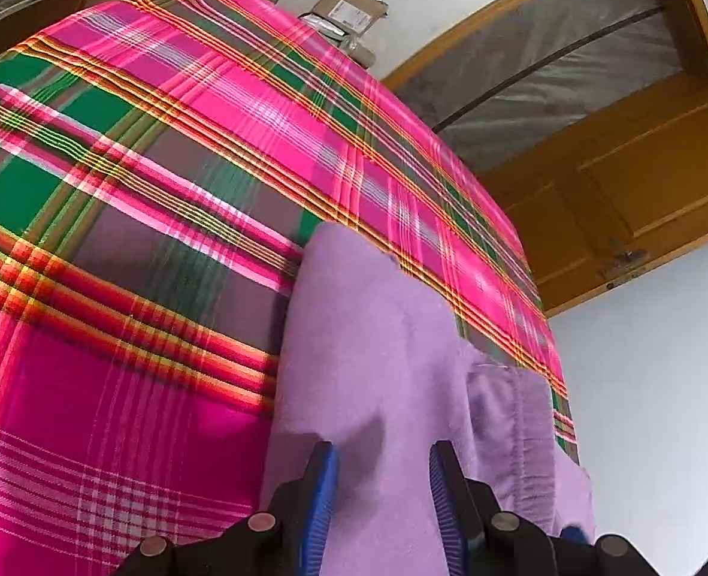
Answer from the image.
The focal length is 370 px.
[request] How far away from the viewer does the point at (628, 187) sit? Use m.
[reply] 1.116 metres
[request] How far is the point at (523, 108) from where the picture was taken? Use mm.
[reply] 1593 millimetres
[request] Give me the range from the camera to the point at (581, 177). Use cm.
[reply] 134.5 centimetres
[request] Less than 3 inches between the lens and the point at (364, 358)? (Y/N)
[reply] N
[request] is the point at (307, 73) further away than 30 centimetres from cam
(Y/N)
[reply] Y
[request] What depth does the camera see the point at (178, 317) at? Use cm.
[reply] 14.7 centimetres
